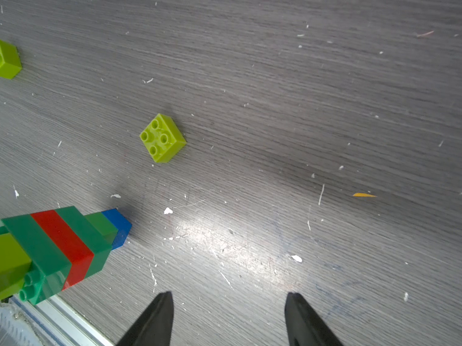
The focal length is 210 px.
For the fingers to line up with the toy blocks at x=57, y=244, the hand should shift 5.9 in to the left.
The along-axis distance from the fingertips to the toy blocks at x=57, y=244 works out to 2.8 in.
